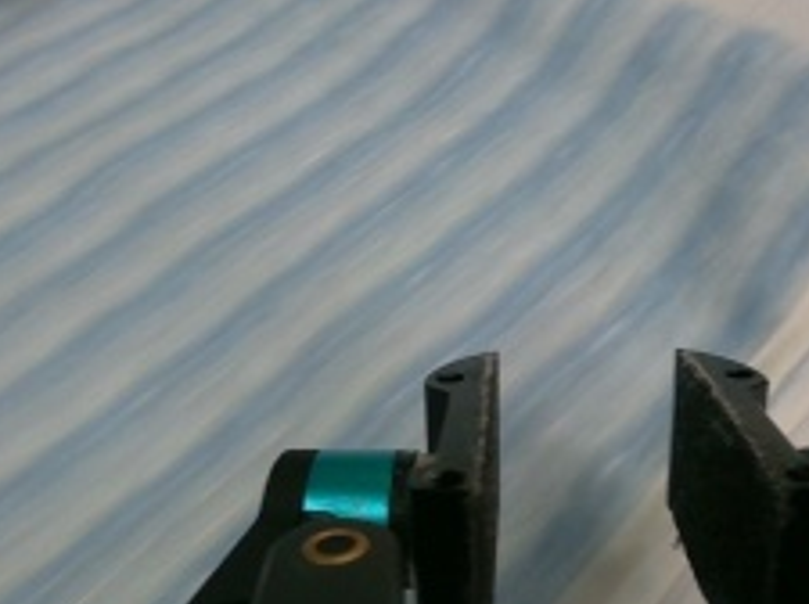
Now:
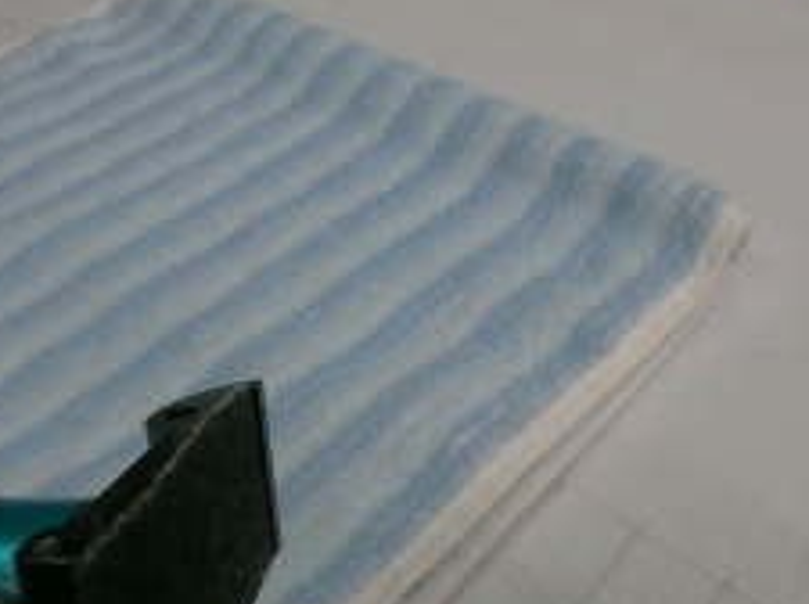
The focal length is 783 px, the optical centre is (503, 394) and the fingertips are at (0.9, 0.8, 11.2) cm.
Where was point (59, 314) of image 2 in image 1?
[118, 268]
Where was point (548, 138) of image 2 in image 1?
[704, 27]
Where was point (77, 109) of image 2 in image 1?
[126, 5]
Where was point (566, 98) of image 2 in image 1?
out of view
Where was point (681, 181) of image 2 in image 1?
out of view
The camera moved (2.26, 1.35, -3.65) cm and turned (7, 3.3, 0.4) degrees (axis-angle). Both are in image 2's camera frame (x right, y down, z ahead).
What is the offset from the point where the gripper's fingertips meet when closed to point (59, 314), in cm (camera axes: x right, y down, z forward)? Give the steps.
Same point in image 1: (118, 268)
Lens distortion: small
With the camera's turn undone = (118, 268) rotated by (-7, -3.3, -0.4) degrees = (65, 365)
Shift in y = 365 - 314 = 51 px
Pixels from centre = 365 - 394 = -29 px
Depth = (focal length * move down - pixels from centre * move ahead) / shift = (783 * 1.35 - (-29) * (-3.65)) / 51 = (1057.05 - 105.85) / 51 = 951.2 / 51 = 18.7 cm
Right of the camera = (x - centre x) * depth / focal length = (59 - 503) * 18.7 / 783 = -10.6 cm
Down from the camera = (y - centre y) * depth / focal length = (314 - 394) * 18.7 / 783 = -1.9 cm
From the fingertips = (right, down, depth) - fingertips = (-10.6, -1.9, 18.7) - (0.9, 0.8, 11.2) = (-11.5, -2.7, 7.5) cm
Between the fingers? no
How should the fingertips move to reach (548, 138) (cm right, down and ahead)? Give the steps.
Same point in image 1: (704, 27)
Lens distortion: small
With the camera's turn undone = (704, 27) rotated by (-7, -3.3, -0.4) degrees = (646, 140)
Shift in x = 646 - 548 = 98 px
Pixels from centre = 646 - 503 = 143 px
Depth = (focal length * move right - pixels from centre * move ahead) / shift = (783 * 2.26 - 143 * (-3.65)) / 98 = (1769.58 - (-521.95)) / 98 = 2291.53 / 98 = 23.4 cm
Right of the camera = (x - centre x) * depth / focal length = (548 - 503) * 23.4 / 783 = 1.3 cm
Down from the camera = (y - centre y) * depth / focal length = (138 - 394) * 23.4 / 783 = -7.7 cm
From the fingertips = (right, down, depth) - fingertips = (1.3, -7.7, 23.4) - (0.9, 0.8, 11.2) = (0.4, -8.5, 12.2) cm
Between the fingers? no
